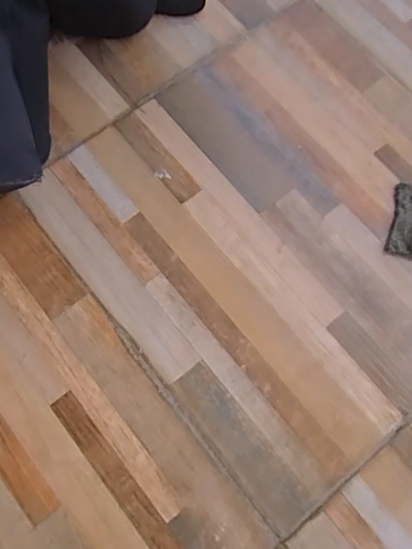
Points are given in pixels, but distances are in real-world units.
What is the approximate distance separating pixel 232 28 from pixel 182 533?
0.511 meters

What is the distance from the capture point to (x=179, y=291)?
0.471 m

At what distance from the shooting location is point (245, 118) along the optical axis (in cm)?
52.9

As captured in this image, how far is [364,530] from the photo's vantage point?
1.394 ft

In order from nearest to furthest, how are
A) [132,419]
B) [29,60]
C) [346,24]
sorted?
[29,60] → [132,419] → [346,24]

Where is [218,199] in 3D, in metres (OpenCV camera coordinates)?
(0.011, -0.074, 0.498)

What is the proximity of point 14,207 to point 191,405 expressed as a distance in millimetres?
249

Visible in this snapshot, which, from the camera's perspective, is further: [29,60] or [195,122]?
[195,122]

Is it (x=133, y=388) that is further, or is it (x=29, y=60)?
(x=133, y=388)

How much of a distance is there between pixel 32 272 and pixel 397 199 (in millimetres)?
364

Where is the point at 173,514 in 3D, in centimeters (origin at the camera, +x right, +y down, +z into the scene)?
(-2.7, 19.6, 41.9)

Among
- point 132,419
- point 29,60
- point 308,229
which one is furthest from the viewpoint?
point 308,229

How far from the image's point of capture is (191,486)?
426mm

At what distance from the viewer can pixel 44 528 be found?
410 mm

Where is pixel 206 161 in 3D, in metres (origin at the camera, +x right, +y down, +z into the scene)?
(0.000, -0.115, 0.509)

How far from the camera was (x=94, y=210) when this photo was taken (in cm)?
49.0

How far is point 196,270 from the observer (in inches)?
18.86

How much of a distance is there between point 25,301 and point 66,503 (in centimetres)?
17.6

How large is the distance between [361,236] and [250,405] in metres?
0.196

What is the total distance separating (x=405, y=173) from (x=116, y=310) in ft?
1.057

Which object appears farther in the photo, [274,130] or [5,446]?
[274,130]

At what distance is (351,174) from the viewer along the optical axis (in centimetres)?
52.0

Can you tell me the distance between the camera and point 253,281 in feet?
1.572
